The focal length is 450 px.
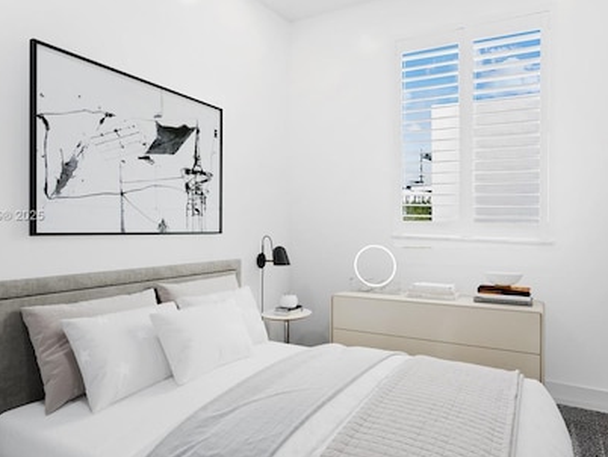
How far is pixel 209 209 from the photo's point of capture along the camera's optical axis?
3.17 meters

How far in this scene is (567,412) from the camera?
289 cm

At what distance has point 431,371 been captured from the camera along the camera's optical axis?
2.00m

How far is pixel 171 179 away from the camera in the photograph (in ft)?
9.40

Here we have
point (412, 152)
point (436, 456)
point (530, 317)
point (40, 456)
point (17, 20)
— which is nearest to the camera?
point (436, 456)

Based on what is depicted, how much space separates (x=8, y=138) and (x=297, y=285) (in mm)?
2484

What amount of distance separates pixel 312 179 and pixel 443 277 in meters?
1.39

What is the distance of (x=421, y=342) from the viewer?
10.1 ft

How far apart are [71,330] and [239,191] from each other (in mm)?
1744

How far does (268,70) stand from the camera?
149 inches

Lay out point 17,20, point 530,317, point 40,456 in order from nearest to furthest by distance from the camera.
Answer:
point 40,456
point 17,20
point 530,317

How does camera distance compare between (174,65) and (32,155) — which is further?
(174,65)

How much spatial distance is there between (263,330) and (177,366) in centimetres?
76

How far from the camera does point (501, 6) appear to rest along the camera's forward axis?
125 inches

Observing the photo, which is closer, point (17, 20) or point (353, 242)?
point (17, 20)

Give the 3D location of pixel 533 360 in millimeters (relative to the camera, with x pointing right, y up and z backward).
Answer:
(1403, -806, -2698)

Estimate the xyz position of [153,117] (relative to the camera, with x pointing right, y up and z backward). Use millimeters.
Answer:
(-878, 659, -2726)

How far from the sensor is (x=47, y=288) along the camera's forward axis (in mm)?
2171

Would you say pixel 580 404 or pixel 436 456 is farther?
pixel 580 404

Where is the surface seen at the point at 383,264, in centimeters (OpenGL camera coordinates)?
(66, -29, -368)

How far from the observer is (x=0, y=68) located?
205 centimetres

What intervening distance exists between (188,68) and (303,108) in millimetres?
1253

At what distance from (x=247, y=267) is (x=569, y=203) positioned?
7.77ft
